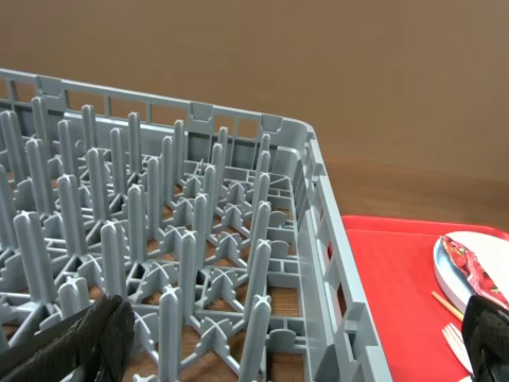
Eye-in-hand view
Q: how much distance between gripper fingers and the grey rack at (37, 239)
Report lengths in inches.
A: 8.5
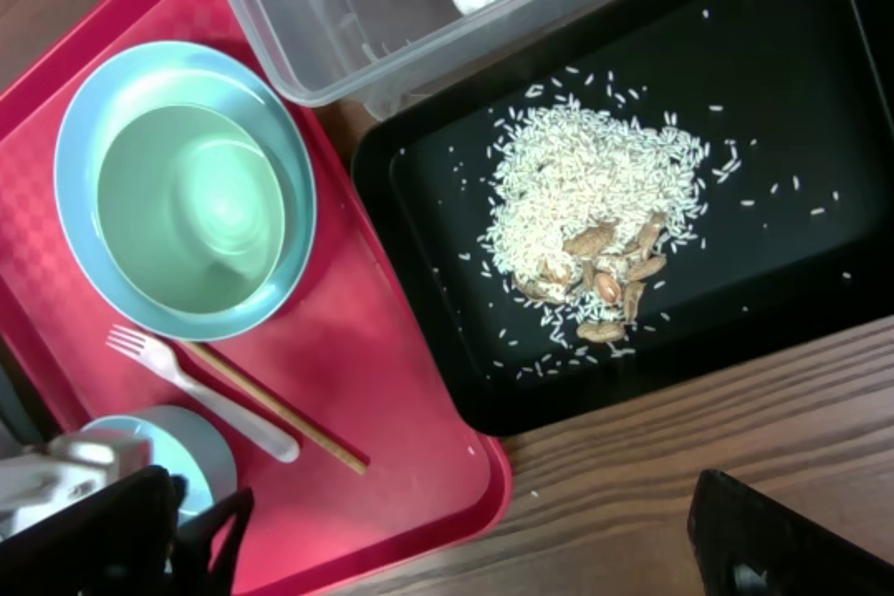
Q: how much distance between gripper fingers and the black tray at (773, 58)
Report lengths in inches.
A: 11.5
